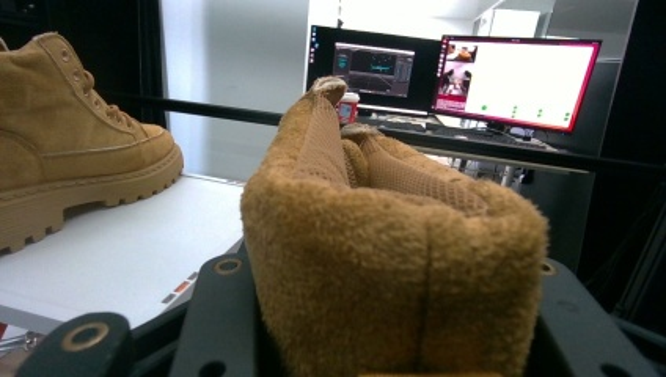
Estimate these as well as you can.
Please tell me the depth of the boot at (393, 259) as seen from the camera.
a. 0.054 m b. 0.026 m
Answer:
a
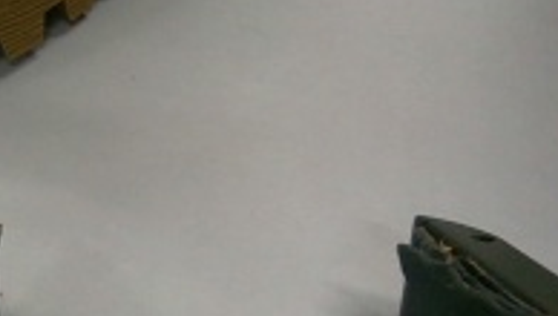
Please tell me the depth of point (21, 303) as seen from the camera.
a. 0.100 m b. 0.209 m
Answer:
a
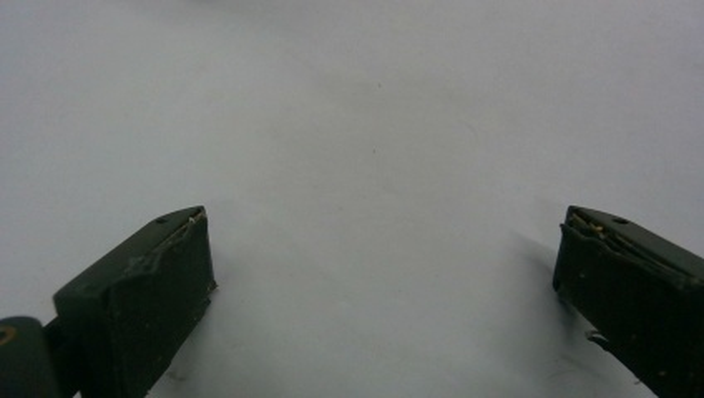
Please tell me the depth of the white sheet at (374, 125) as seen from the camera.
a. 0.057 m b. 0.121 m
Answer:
b
